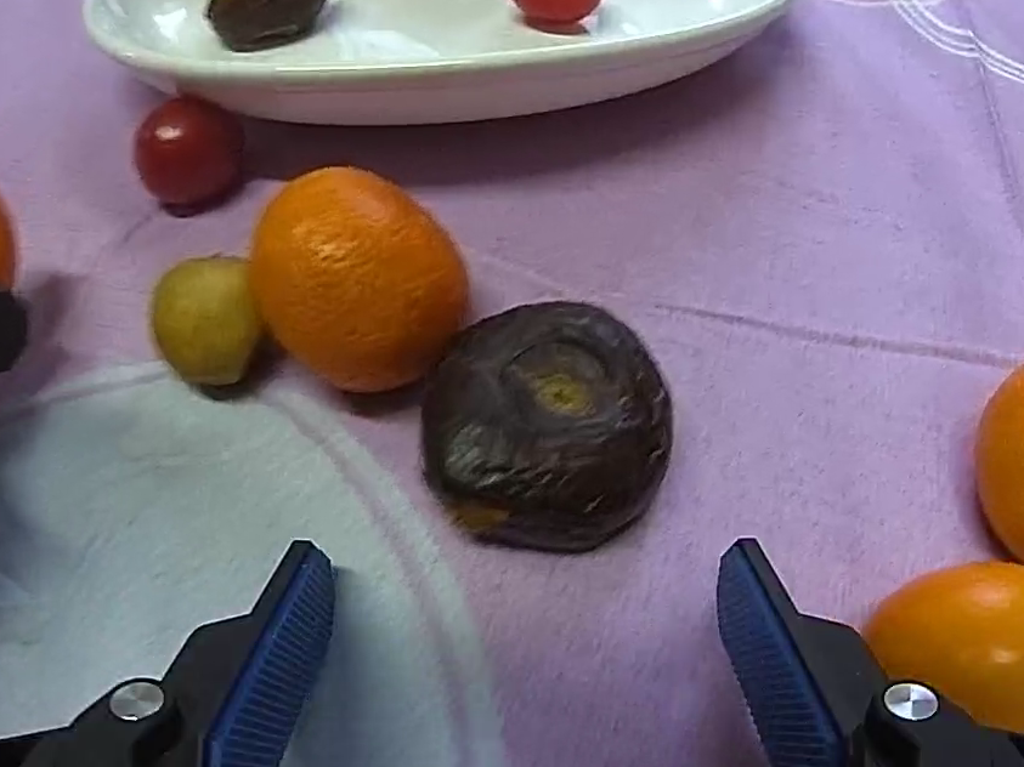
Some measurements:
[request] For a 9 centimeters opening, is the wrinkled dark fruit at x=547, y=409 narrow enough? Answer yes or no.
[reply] yes
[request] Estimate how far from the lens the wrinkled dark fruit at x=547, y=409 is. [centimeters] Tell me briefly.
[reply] The camera is separated from the wrinkled dark fruit at x=547, y=409 by 12.1 centimeters.
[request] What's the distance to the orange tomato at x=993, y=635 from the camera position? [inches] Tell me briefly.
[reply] Along the camera's viewing axis, the orange tomato at x=993, y=635 is 3.5 inches out.
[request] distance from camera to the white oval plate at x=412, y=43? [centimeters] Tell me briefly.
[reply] The estimated depth of the white oval plate at x=412, y=43 from the camera is 22.1 centimeters.
